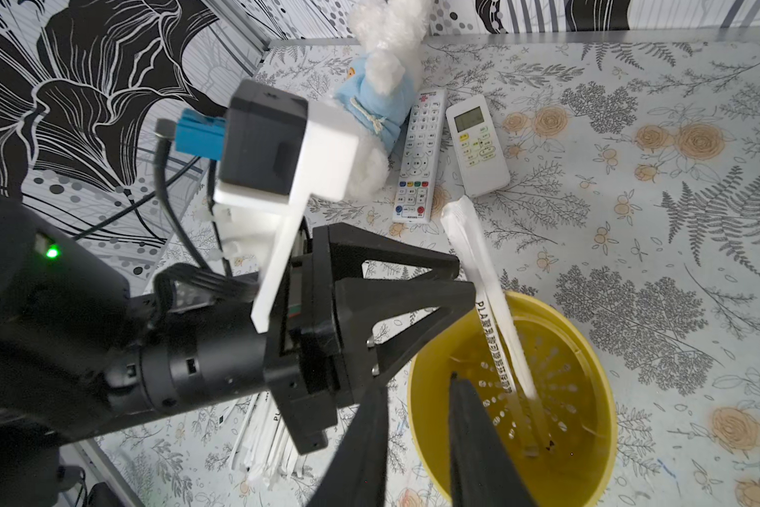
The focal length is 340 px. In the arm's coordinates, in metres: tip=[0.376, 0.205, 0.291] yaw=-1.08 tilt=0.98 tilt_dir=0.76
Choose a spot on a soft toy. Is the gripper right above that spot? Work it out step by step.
Soft toy: at (388, 25)
Where the gripper would land: (508, 394)
Gap right in the image ≈ -0.106 m
Gap up in the image ≈ 0.383 m
Image right, in the arm's axes = (cos(yaw), sin(yaw)) = (cos(-1.08), sin(-1.08)) = (0.471, -0.882)
Image up, in the arm's axes = (-sin(yaw), cos(yaw)) = (0.882, 0.471)
Move = gap right · image right + gap up · image up = -0.106 · (0.471, -0.882) + 0.383 · (0.882, 0.471) = (0.288, 0.274) m
Target = tip + move = (0.376, 0.205) + (0.288, 0.274) = (0.664, 0.479) m
Length of the move = √(0.288² + 0.274²) = 0.398 m
Lined up (within 0.02 m)? 0.398 ≥ 0.02, so no
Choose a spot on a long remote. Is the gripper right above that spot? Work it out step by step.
Long remote: at (425, 127)
Where the gripper would land: (508, 394)
Gap right in the image ≈ -0.089 m
Gap up in the image ≈ 0.291 m
Image right, in the arm's axes = (cos(yaw), sin(yaw)) = (cos(-1.08), sin(-1.08)) = (0.471, -0.882)
Image up, in the arm's axes = (-sin(yaw), cos(yaw)) = (0.882, 0.471)
Move = gap right · image right + gap up · image up = -0.089 · (0.471, -0.882) + 0.291 · (0.882, 0.471) = (0.215, 0.216) m
Target = tip + move = (0.376, 0.205) + (0.215, 0.216) = (0.591, 0.421) m
Length of the move = √(0.215² + 0.216²) = 0.305 m
Lined up (within 0.02 m)? 0.305 ≥ 0.02, so no
